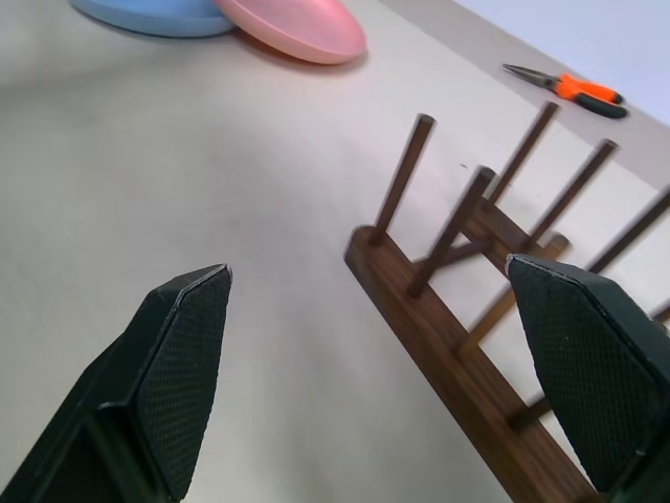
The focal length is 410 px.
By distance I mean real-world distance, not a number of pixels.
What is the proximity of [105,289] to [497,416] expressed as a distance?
0.602 ft

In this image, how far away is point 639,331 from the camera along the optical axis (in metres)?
0.064

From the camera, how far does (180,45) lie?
1.199ft

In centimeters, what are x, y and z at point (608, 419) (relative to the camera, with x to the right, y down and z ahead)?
(4.5, 2.7, 6.6)

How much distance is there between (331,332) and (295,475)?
0.222 ft

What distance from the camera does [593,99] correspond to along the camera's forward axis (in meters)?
0.495

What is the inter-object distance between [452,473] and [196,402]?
135 millimetres

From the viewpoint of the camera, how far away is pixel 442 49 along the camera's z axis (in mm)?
521

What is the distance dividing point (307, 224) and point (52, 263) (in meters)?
0.132

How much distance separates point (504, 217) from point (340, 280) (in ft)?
0.401

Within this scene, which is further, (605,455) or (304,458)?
(304,458)

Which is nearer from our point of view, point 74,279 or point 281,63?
point 74,279

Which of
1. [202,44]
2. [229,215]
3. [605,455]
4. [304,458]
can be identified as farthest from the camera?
[202,44]

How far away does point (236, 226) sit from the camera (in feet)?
0.773

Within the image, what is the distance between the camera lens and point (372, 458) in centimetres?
16.5

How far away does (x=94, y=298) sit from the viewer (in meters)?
0.186

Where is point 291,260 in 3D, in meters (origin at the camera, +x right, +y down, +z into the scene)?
(-0.021, 0.005, 0.229)

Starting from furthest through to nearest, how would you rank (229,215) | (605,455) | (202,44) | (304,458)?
(202,44), (229,215), (304,458), (605,455)

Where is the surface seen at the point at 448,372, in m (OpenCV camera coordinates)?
(0.053, 0.054, 0.185)

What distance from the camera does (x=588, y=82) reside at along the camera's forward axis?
1.706ft

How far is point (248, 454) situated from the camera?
15.5 centimetres

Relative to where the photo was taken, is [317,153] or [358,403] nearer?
[358,403]

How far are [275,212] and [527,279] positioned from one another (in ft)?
0.587
